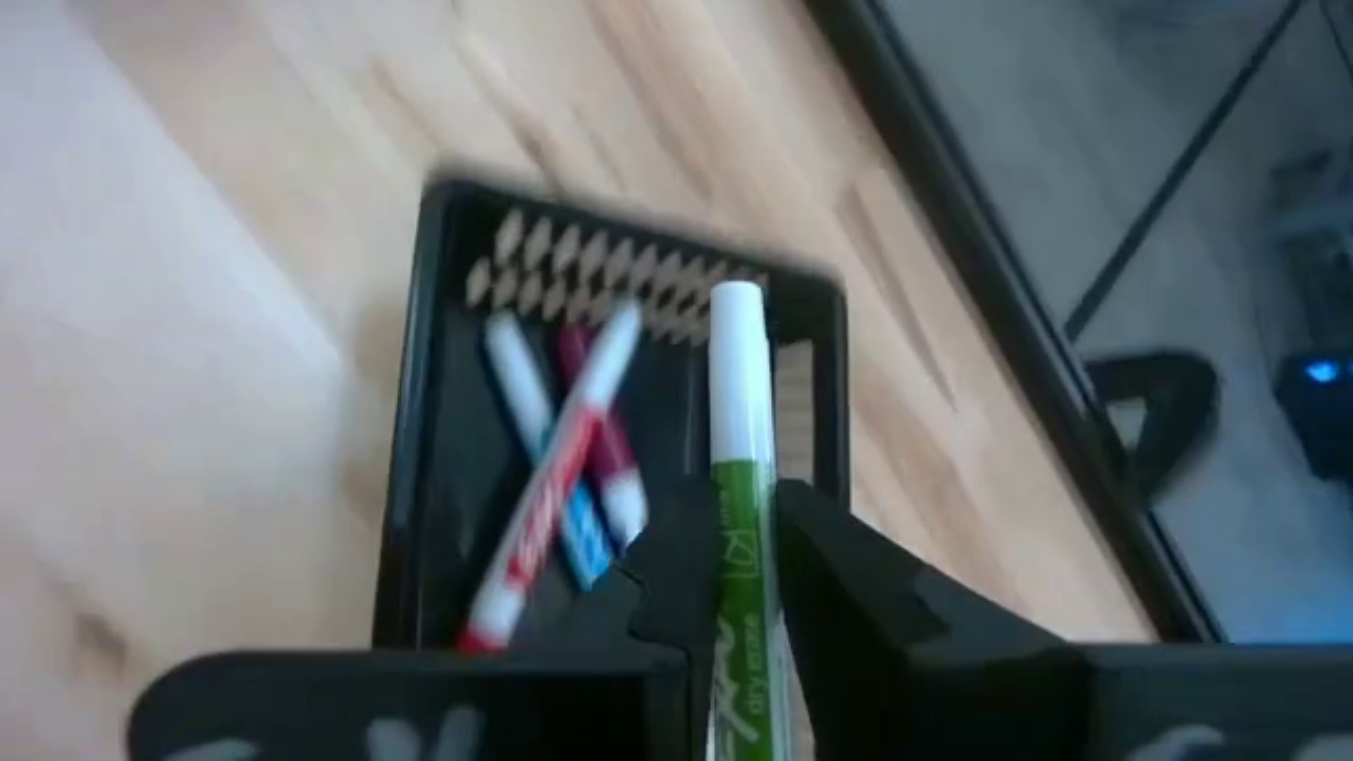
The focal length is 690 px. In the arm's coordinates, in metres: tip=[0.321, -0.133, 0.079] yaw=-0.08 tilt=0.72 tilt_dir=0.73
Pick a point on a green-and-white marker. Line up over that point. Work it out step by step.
Green-and-white marker: at (734, 455)
Where the gripper would land: (579, 492)
Error right in the picture ~ -0.006 m (measured parallel to the ground, though from here the point appears right of the landing spot)
Error up in the picture ~ 0.008 m
Picture right, in the arm's axes = (cos(yaw), sin(yaw)) = (cos(-0.08), sin(-0.08)) = (0.997, -0.080)
Picture up, in the arm's axes = (-sin(yaw), cos(yaw)) = (0.080, 0.997)
Move = error right * picture right + error up * picture up = -0.006 * (0.997, -0.080) + 0.008 * (0.080, 0.997) = (-0.005, 0.008) m
New position = tip + move = (0.321, -0.133) + (-0.005, 0.008) = (0.316, -0.125) m
Distance to move = sqrt((-0.005)**2 + 0.008**2) = 0.009 m
Lined up already (within 0.02 m)? 0.009 < 0.02, so yes
